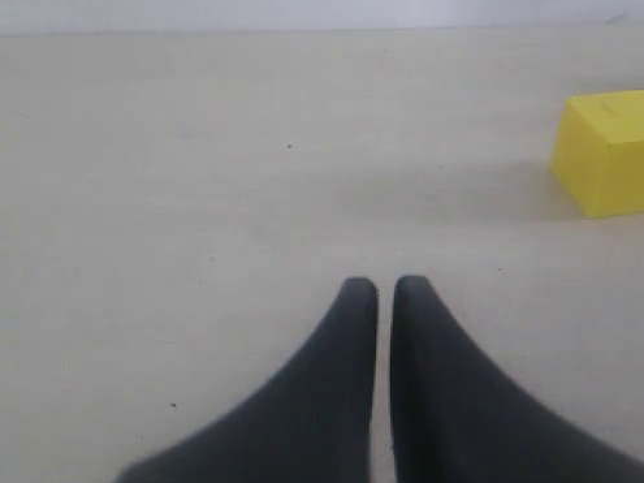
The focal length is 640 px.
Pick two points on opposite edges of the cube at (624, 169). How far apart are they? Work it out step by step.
Real size ≈ 8.5 cm
Endpoints: (618, 91), (628, 214)
Size in pixels = √((628 − 618)² + (214 − 91)²) = 123 px
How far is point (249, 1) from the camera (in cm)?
63.7
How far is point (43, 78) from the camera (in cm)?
56.6
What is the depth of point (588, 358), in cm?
32.6
